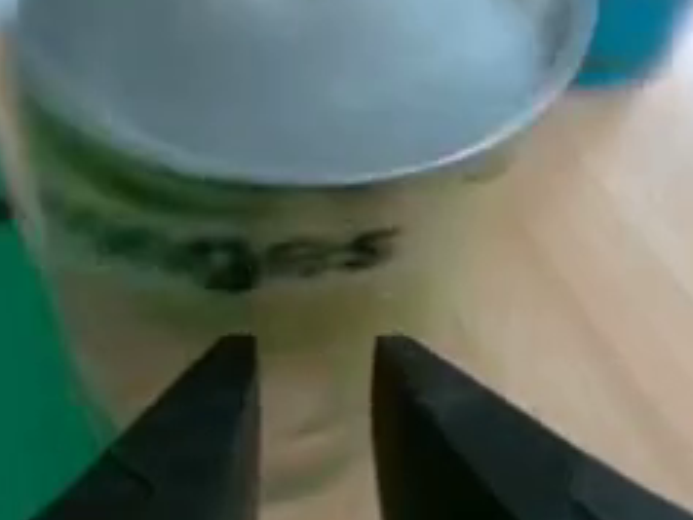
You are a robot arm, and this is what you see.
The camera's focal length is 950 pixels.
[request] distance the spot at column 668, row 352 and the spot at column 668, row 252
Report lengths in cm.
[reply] Around 2.5 cm.
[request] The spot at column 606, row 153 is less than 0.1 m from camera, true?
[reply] No.
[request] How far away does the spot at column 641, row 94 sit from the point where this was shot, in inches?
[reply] Around 9.4 in.
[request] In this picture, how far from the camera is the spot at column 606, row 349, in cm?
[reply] Around 20.2 cm.
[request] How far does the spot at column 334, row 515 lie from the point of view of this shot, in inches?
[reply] Around 6.9 in.
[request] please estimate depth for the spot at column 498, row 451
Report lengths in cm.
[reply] Around 7.9 cm.
